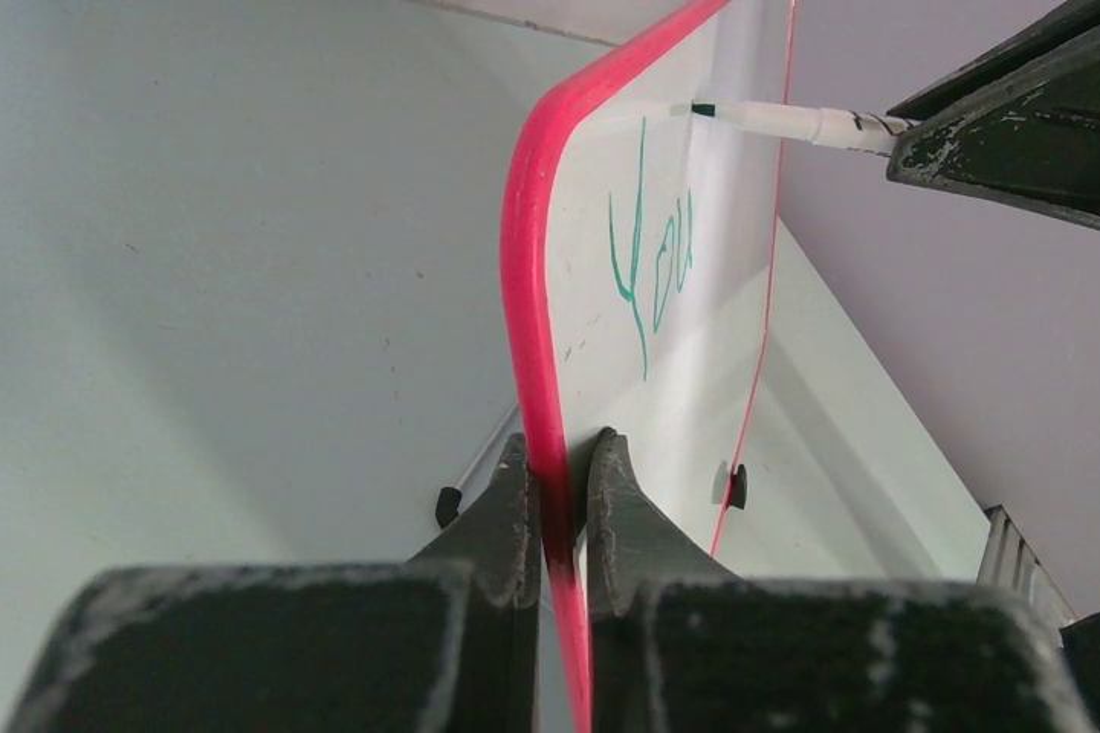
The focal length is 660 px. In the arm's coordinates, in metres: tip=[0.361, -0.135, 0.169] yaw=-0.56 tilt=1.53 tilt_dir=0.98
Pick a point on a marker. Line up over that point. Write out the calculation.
Marker: at (836, 129)
Spot straight below the gripper: (570, 451)
Error right in the picture ≈ 0.043 m
Error up in the picture ≈ 0.087 m
Picture right, in the arm's axes = (cos(yaw), sin(yaw)) = (cos(-0.56), sin(-0.56)) = (0.847, -0.531)
Picture up, in the arm's axes = (-sin(yaw), cos(yaw)) = (0.531, 0.847)
Move = error right · picture right + error up · picture up = 0.043 · (0.847, -0.531) + 0.087 · (0.531, 0.847) = (0.083, 0.051) m
Target = tip + move = (0.361, -0.135) + (0.083, 0.051) = (0.444, -0.084) m
Length of the move = √(0.083² + 0.051²) = 0.097 m
Lined up to begin with (within 0.02 m)? 0.097 ≥ 0.02, so no
